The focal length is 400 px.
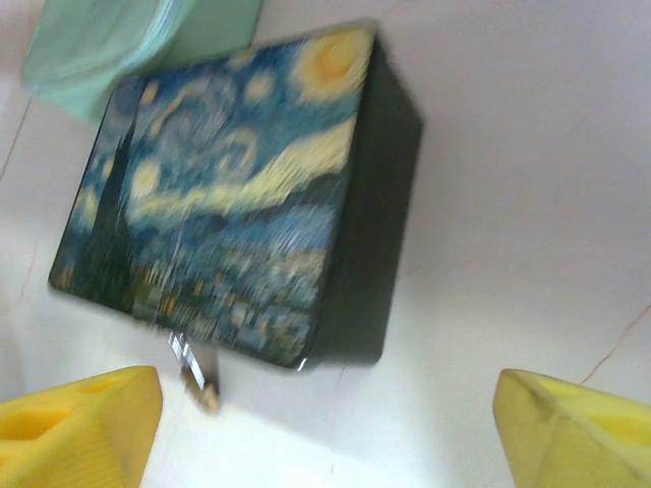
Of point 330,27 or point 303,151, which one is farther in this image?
point 330,27

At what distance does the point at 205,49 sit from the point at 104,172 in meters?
0.142

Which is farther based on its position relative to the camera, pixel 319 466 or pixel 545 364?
pixel 319 466

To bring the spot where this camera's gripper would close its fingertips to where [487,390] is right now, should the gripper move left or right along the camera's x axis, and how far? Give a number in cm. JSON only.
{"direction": "right", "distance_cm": 8.4}

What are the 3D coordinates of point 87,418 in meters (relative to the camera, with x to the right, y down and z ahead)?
(-0.040, 0.030, 0.067)

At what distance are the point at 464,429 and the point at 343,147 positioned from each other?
0.516 feet

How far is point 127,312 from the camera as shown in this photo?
0.240 meters

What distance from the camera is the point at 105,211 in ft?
0.928

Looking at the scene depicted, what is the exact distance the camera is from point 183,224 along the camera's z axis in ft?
0.766

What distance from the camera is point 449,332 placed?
223 mm

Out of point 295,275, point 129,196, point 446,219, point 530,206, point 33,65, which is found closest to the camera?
point 295,275

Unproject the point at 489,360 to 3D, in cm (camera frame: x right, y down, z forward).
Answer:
(8.8, 6.2, 20.9)

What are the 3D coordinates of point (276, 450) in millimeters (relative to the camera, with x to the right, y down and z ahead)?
(-30, 137, 260)

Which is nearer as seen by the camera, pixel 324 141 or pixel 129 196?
pixel 324 141

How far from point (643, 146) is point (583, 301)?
84mm

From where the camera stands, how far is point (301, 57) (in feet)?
0.713

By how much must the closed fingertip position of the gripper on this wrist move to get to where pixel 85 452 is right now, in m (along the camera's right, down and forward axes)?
(-0.041, 0.001, -0.027)

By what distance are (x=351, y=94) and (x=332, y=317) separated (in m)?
0.107

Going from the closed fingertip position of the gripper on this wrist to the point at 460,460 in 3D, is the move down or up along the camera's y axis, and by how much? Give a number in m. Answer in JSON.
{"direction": "down", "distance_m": 0.078}

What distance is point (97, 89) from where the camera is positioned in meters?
0.378

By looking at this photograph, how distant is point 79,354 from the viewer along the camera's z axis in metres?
0.401

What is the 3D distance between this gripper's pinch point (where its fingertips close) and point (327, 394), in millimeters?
169

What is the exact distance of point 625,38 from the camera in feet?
0.708

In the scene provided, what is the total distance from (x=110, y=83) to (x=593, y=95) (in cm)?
37.5

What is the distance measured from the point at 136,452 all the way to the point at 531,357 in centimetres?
18.6

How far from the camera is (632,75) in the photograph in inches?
8.23

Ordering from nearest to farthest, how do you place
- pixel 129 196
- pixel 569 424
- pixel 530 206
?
pixel 569 424
pixel 530 206
pixel 129 196
